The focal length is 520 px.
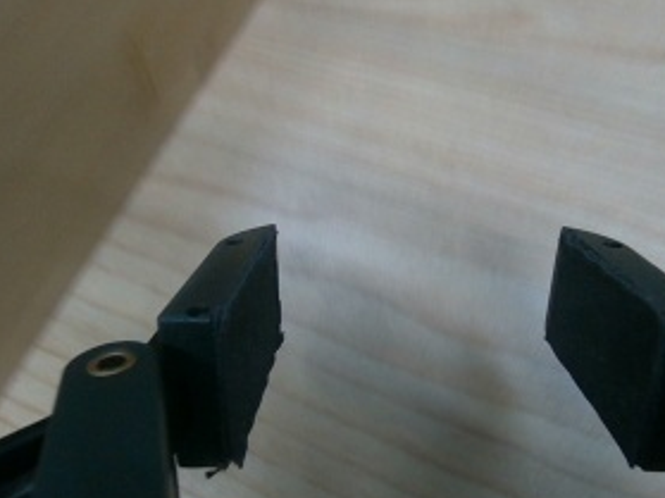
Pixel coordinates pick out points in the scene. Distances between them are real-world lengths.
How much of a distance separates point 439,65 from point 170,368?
0.413 ft

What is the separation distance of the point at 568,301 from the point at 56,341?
0.11 metres

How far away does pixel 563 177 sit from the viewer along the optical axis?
13.9 cm

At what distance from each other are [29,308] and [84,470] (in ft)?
0.27

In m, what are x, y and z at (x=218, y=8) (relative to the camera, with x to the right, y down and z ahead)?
(-0.033, -0.070, 0.152)

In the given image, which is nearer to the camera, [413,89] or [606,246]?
[606,246]

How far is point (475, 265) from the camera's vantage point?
12.9 centimetres

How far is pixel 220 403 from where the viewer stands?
0.232 ft

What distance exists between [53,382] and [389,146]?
0.10 metres

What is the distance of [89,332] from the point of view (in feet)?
0.41

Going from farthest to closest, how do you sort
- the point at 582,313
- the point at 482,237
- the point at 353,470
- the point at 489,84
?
1. the point at 489,84
2. the point at 482,237
3. the point at 353,470
4. the point at 582,313

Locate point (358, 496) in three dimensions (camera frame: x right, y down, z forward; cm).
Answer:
(0.6, 5.2, 10.8)

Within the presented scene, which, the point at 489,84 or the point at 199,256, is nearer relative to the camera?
the point at 199,256

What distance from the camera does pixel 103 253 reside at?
0.440ft

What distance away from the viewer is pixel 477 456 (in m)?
0.11

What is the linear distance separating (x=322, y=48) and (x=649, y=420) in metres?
0.14

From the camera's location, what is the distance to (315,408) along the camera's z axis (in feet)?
0.38

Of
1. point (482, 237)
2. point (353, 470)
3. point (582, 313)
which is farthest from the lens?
point (482, 237)

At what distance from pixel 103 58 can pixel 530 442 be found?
4.98 inches

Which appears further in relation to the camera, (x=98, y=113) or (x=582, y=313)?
(x=98, y=113)

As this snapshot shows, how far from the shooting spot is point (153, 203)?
140 millimetres

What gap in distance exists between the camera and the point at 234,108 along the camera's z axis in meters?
0.15

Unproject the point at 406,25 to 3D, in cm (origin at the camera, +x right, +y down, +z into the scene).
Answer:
(2.4, -7.3, 16.5)
